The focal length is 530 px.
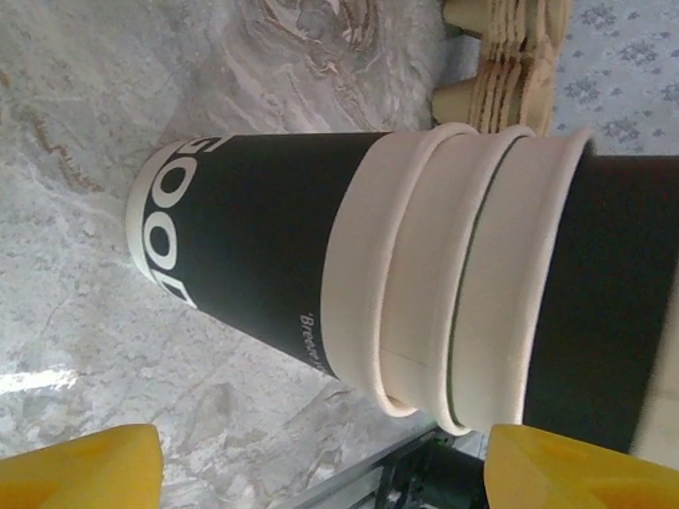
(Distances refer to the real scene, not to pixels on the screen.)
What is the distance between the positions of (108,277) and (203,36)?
99 millimetres

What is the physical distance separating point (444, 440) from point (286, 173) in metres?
0.513

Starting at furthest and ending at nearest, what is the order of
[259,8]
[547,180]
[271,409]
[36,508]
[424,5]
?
[424,5] → [271,409] → [259,8] → [547,180] → [36,508]

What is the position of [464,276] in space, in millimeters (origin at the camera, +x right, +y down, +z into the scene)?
(27, 5, 116)

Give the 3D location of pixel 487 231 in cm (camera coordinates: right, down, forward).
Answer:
(3.2, -0.5, 11.6)

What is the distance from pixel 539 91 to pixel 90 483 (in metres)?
0.421

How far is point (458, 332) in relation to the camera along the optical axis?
11.7cm

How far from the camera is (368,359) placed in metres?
0.127

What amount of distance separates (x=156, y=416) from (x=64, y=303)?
0.072 meters

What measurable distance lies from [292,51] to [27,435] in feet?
0.641

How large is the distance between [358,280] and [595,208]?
5.3 centimetres

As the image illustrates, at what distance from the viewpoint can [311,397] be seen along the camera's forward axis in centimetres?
33.3

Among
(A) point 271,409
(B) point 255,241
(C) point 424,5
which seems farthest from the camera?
(C) point 424,5

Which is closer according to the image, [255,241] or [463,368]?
[463,368]

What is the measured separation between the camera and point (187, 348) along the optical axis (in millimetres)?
227

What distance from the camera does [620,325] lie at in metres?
0.102

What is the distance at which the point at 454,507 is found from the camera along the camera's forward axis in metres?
0.514

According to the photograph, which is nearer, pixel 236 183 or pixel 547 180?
pixel 547 180

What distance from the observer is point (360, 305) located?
4.92 inches

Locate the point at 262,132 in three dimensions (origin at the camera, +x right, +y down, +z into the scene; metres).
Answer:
(-0.036, -0.057, 0.242)

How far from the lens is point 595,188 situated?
112 millimetres

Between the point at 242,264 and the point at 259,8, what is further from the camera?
the point at 259,8

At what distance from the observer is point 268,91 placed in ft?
0.787
